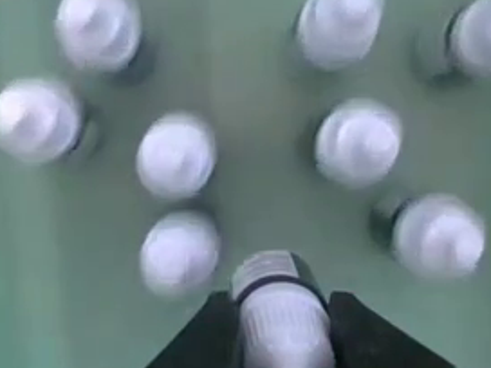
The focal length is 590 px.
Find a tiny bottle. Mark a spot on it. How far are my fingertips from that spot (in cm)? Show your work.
Where the fingertips would meet: at (268, 328), depth ~ 10.9 cm
Tiny bottle: at (428, 228), depth ~ 12.8 cm
Forward = object depth - fingertip depth = 12.8 - 10.9 = 1.9 cm
Right of the fingertips ~ 3.7 cm
Down from the fingertips ~ -1.9 cm
Distance = sqrt(forward**2 + right**2 + down**2) = sqrt(1.9**2 + 3.7**2 + (-1.9)**2) = 4.6 cm
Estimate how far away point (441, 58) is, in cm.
14.6
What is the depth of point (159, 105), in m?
0.17
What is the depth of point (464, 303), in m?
0.17
